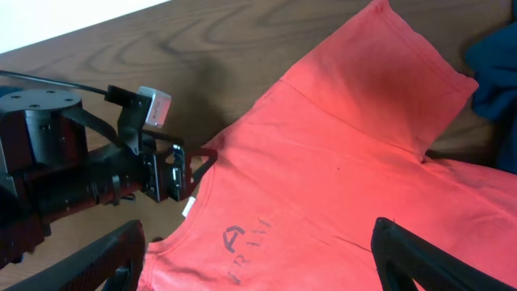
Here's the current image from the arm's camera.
[INFO] the red cloth at (x=324, y=168) vs the white tag at (x=187, y=210) gripper proximity: The red cloth
